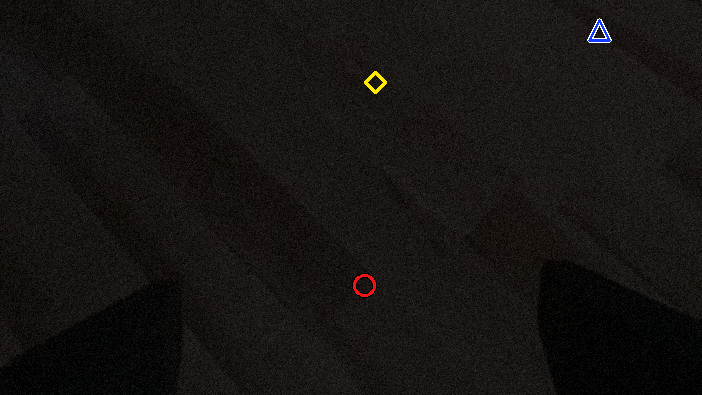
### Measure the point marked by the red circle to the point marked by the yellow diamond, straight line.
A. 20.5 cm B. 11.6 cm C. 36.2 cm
B. 11.6 cm

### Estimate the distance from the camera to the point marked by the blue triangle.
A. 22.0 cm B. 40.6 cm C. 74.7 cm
B. 40.6 cm

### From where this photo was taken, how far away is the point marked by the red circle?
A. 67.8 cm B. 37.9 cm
B. 37.9 cm

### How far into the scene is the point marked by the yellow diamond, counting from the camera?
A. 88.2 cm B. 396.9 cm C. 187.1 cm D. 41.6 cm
D. 41.6 cm

